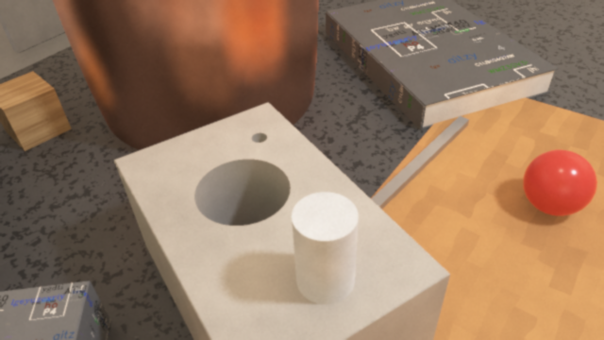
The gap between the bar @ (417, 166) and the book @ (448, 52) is 0.4 cm.
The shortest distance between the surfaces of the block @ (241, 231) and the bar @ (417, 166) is 1.5 cm.
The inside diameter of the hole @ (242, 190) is 4.9 cm.
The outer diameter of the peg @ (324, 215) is 2.5 cm.
